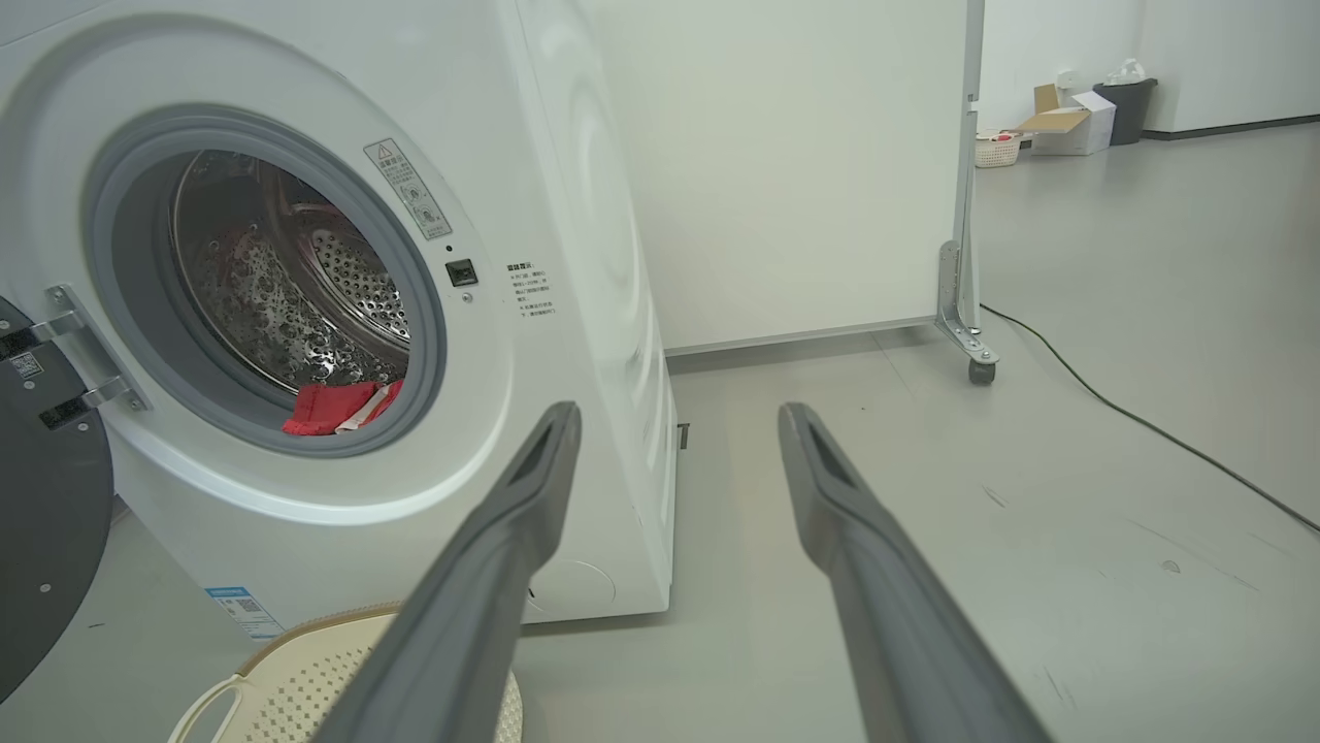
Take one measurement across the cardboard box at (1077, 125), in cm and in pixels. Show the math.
Real span ≈ 32.8 cm
Opposite edges: (1031, 118), (1111, 131)
Span in the image = sqrt((1111 - 1031)^2 + (131 - 118)^2) = 81 px
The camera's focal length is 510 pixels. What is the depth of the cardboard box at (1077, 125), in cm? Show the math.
Distance from the camera = focal length * real span / span in the image = 510 * 32.8 / 81 = 206.5 cm
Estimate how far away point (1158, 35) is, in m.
1.98
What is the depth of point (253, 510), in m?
0.51
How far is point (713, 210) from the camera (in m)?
0.90
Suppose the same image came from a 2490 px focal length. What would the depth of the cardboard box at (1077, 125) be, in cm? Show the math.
Distance from the camera = focal length * real span / span in the image = 2490 * 32.8 / 81 = 1008.3 cm
